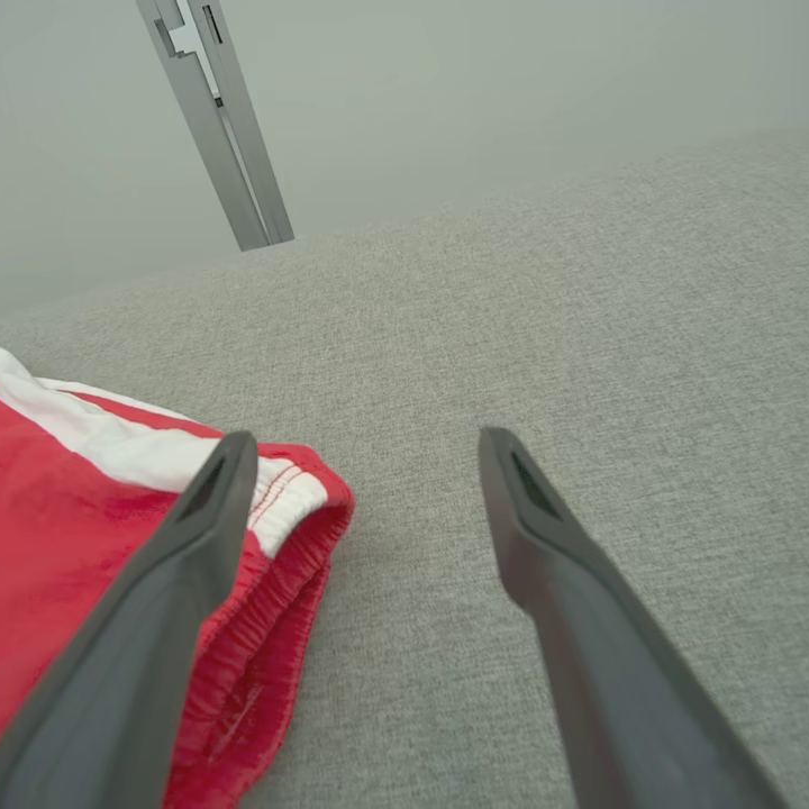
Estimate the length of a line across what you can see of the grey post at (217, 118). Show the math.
Actual span: about 7.4 cm
Endpoints: (190, 130), (250, 104)
Apparent span = sqrt((250 - 190)^2 + (130 - 104)^2) = 65 px
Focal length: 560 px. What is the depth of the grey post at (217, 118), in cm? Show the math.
Depth = focal length * actual span / apparent span = 560 * 7.4 / 65 = 63.8 cm
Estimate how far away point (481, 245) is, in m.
0.325
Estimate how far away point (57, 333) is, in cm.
37.4
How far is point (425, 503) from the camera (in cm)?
19.8
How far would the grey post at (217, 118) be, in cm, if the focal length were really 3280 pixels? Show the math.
Depth = focal length * actual span / apparent span = 3280 * 7.4 / 65 = 373.4 cm
